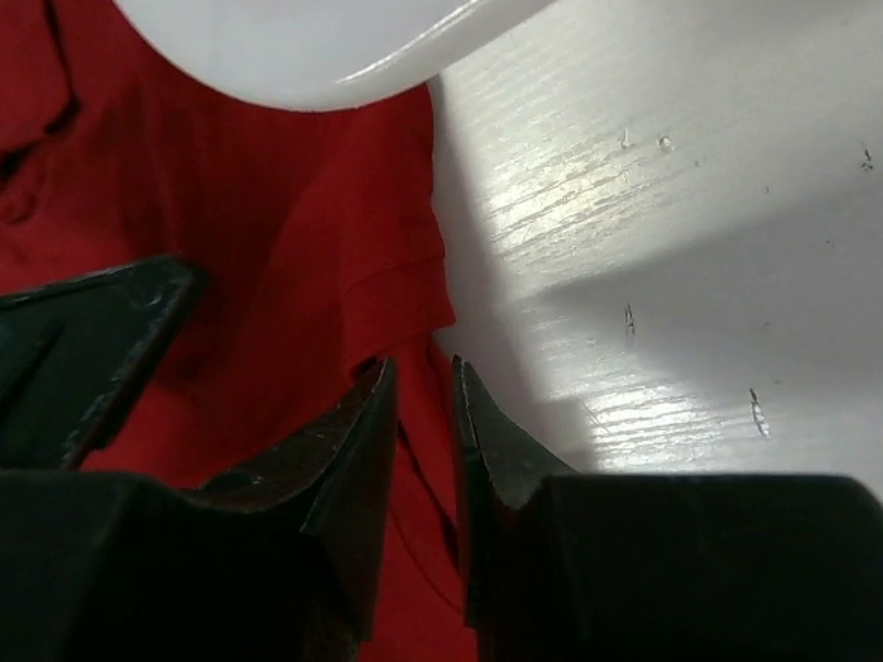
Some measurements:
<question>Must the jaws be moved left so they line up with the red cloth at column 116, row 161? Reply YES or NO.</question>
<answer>YES</answer>
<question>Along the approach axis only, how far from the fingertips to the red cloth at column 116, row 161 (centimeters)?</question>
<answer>11.8 cm</answer>
